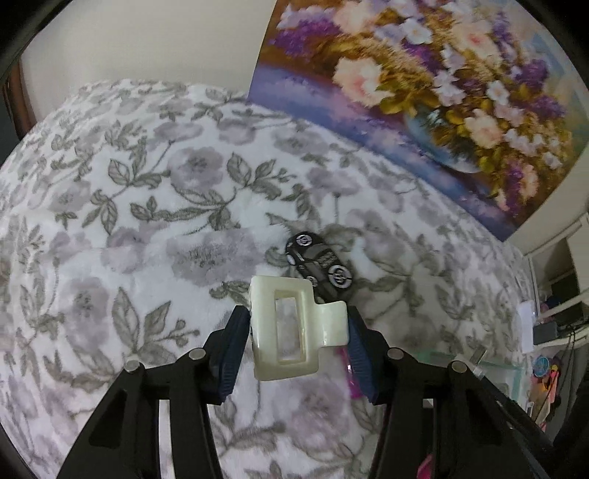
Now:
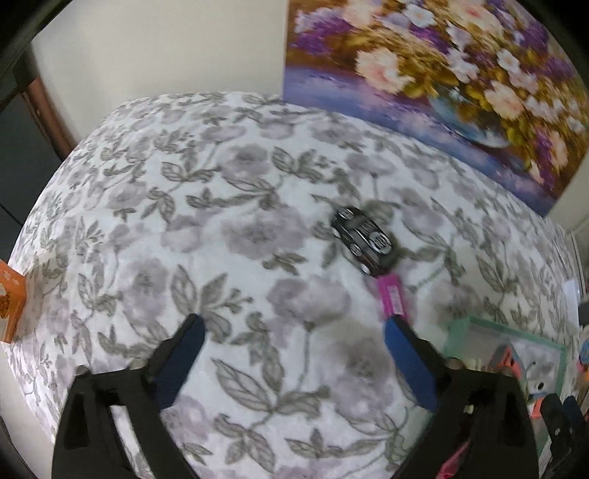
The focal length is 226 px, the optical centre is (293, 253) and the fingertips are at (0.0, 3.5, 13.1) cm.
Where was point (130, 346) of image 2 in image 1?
[76, 375]
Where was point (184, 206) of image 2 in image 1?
[127, 216]
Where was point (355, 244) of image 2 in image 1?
[312, 276]
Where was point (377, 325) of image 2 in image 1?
[332, 359]
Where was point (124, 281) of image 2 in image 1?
[64, 301]
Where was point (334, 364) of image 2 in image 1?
[288, 400]
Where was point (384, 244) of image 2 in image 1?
[343, 278]
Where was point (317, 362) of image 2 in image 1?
[271, 399]
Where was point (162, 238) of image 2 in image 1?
[102, 254]
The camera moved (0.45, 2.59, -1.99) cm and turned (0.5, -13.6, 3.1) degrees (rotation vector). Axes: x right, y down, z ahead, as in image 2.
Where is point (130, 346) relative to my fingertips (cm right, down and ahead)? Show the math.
Same point in image 1: (76, 375)
Lens distortion: too large to triangulate
Depth by eye ≈ 16.0 cm
Right of the camera ≈ -15.5 cm
Down from the camera ≈ 8.9 cm
From the fingertips = (right, down, depth) − fingertips = (-15.5, 8.9, 16.0) − (0.0, 3.5, 13.1) = (-15.5, 5.4, 2.9) cm
Between the fingers? no
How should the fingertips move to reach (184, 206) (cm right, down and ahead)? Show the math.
Same point in image 1: (127, 216)
Lens distortion: significant, but it mostly cancels in the depth
With the camera's turn undone = (127, 216) rotated by (-0.5, 13.6, -3.1) degrees = (197, 229)
Parallax in y = 229 − 206 = 23 px
Pixels from centre = 229 − 253 = -24 px
Depth = (focal length × move down − pixels from centre × move ahead) / parallax = (226 × 2.59 − (-24) × (-1.99)) / 23 = (585.34 − 47.76) / 23 = 537.58 / 23 = 23.4 cm
Right of the camera ≈ -12.6 cm
Down from the camera ≈ -5.3 cm
From the fingertips = (right, down, depth) − fingertips = (-12.6, -5.3, 23.4) − (0.0, 3.5, 13.1) = (-12.6, -8.8, 10.3) cm
Between the fingers? no
